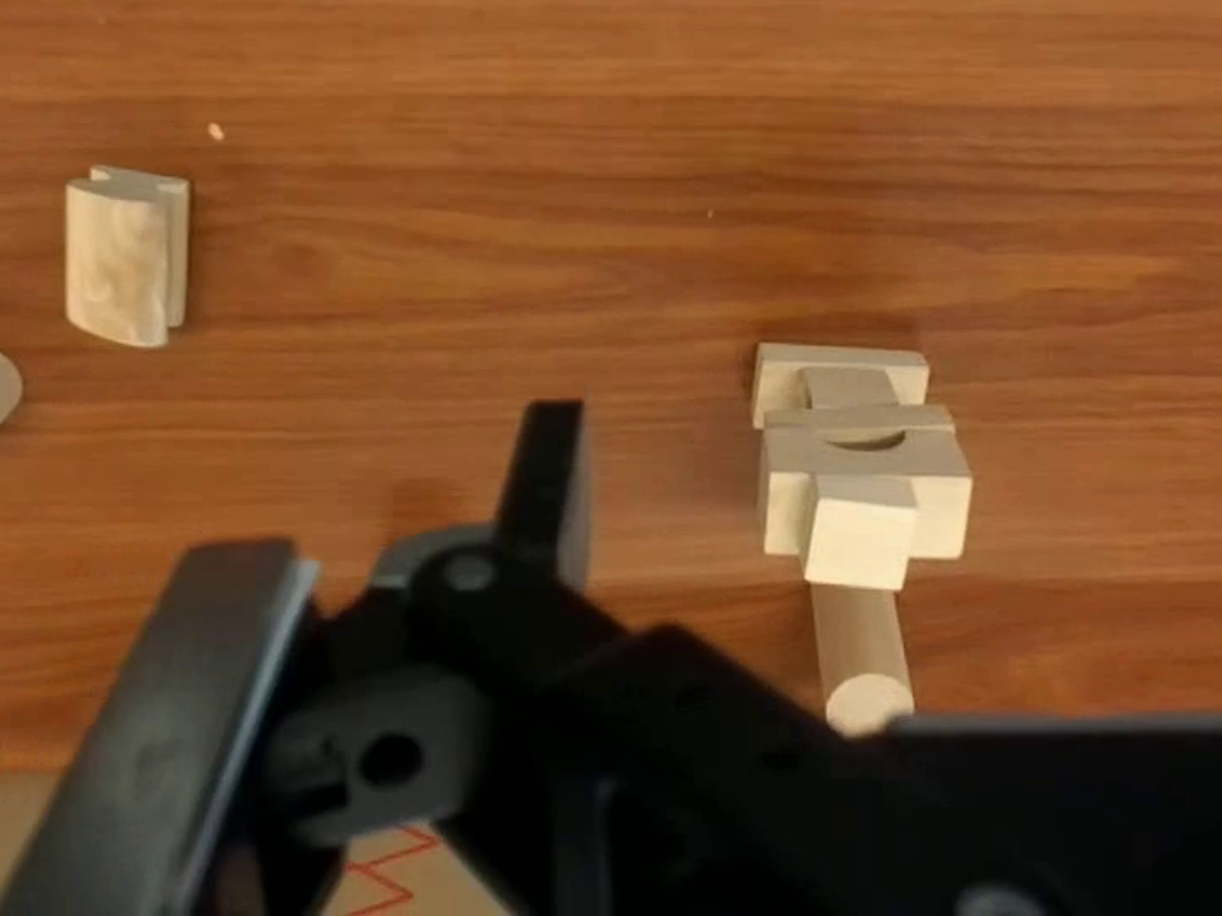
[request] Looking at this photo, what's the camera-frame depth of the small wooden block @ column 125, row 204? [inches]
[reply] That's 15.8 in.
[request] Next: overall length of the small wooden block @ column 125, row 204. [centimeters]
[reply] Roughly 5.8 cm at its longest.
